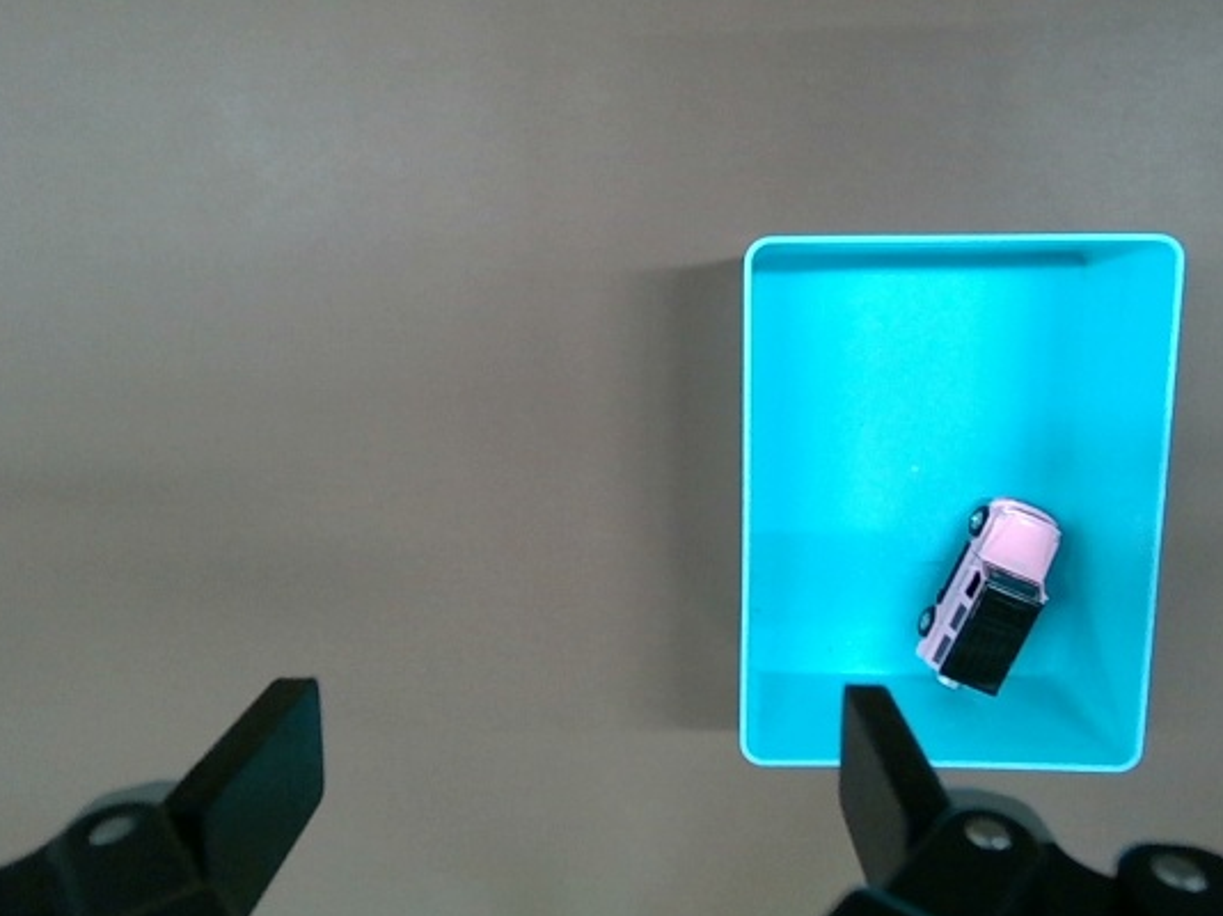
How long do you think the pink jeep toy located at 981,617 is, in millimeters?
close to 129 millimeters
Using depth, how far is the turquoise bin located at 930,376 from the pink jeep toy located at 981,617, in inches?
6.4 inches or so.
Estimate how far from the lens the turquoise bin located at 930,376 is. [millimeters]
Estimated at 613 millimeters.
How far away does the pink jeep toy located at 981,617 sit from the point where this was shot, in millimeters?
The camera is 562 millimeters from the pink jeep toy located at 981,617.
